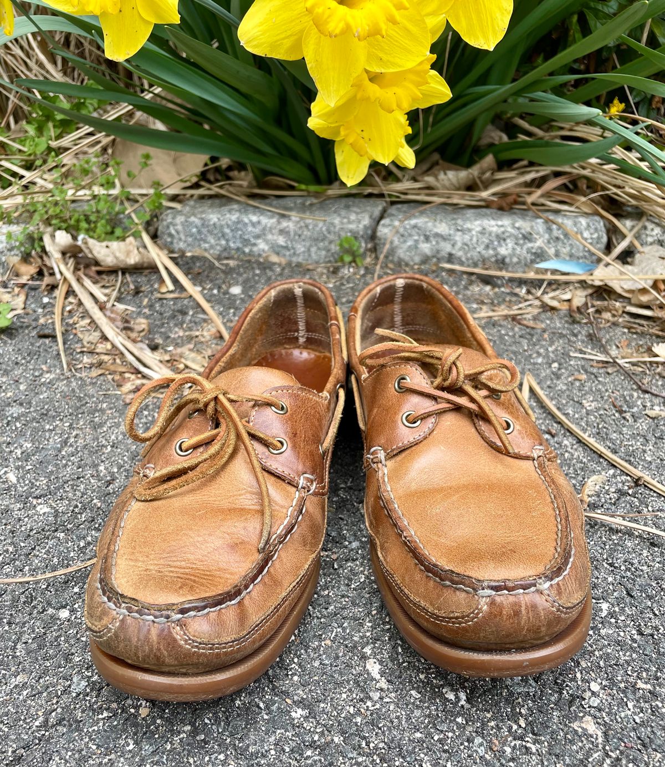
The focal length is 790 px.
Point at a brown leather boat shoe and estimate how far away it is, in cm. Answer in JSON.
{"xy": [223, 507], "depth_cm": 39.6}
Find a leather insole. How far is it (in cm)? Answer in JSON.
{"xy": [300, 366], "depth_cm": 54.1}
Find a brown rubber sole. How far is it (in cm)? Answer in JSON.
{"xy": [205, 679], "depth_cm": 36.4}
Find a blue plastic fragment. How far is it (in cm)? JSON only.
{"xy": [567, 266], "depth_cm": 63.5}
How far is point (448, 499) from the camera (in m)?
0.399
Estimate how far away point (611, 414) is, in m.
0.537
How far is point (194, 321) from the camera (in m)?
0.620
